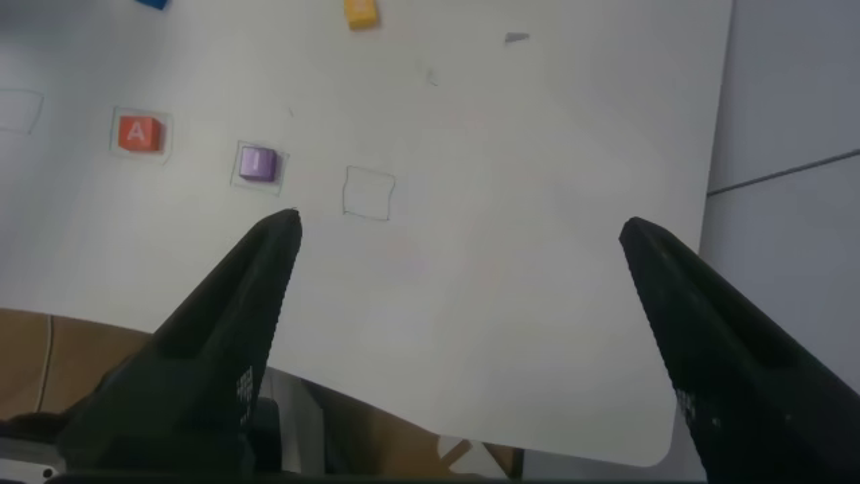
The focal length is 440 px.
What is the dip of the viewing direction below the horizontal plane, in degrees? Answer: 82
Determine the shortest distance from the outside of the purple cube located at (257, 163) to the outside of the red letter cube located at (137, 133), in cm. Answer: 7.9
